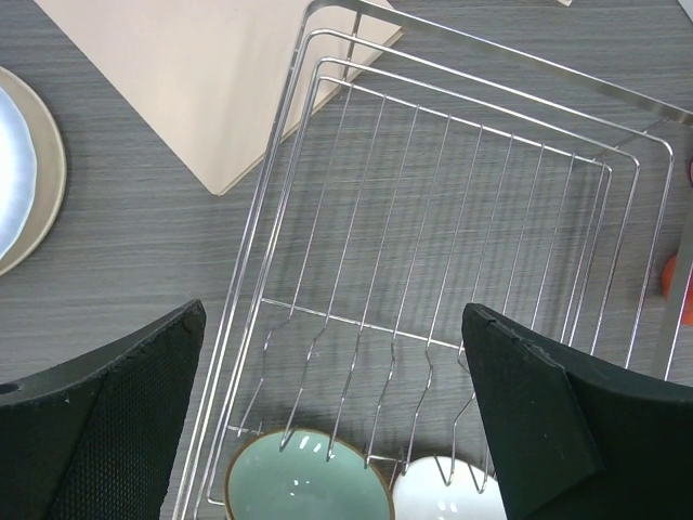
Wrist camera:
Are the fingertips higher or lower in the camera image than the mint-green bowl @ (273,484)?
Higher
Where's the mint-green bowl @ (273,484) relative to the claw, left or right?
Left
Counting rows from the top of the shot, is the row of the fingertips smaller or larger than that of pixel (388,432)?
Smaller
